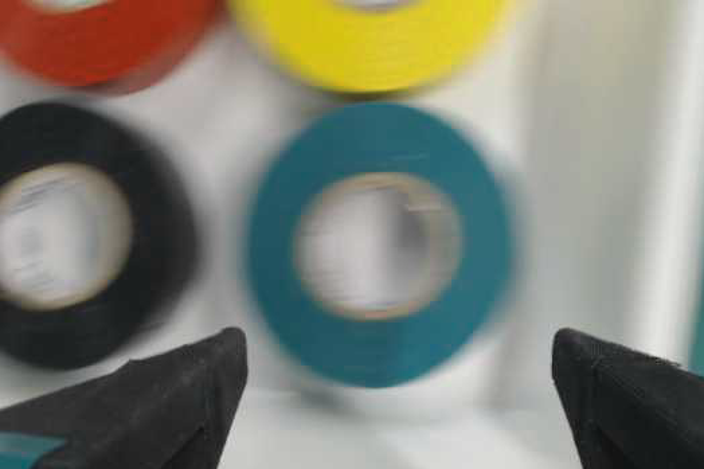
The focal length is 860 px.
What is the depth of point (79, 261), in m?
0.246
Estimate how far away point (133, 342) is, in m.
0.225
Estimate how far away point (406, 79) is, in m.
0.215
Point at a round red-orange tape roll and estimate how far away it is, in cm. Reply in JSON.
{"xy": [74, 43], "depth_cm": 22.4}
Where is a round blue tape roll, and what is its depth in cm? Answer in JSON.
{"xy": [374, 137], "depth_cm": 21.5}
